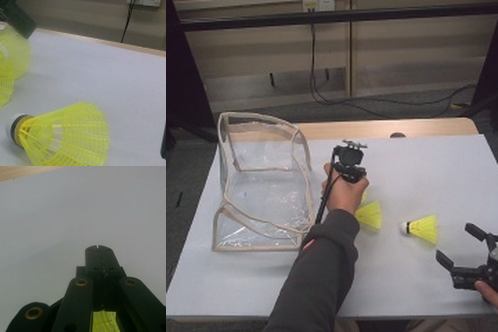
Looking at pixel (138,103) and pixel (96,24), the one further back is pixel (96,24).
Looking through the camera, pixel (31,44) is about 0.45 m away.
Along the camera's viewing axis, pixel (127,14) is 1.57 m out.
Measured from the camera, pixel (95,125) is 0.19 m away.
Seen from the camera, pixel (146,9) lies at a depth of 1.53 m.
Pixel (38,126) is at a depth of 0.18 m.
